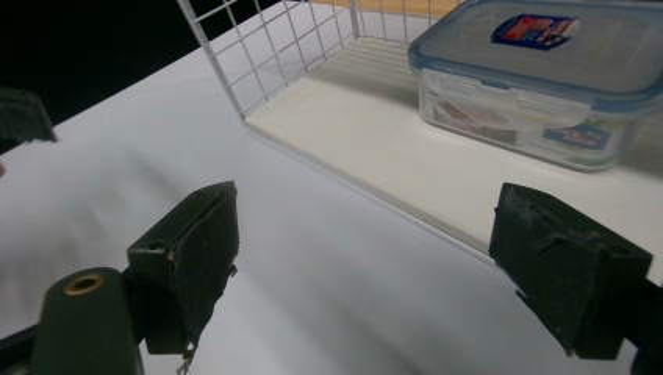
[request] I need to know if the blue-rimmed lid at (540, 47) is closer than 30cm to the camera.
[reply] yes
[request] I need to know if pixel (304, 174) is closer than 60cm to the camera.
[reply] yes
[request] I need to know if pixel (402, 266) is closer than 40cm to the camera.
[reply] yes
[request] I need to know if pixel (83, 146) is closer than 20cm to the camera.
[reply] no
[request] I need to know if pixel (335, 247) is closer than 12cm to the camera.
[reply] no
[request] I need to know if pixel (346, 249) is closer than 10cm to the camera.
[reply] no
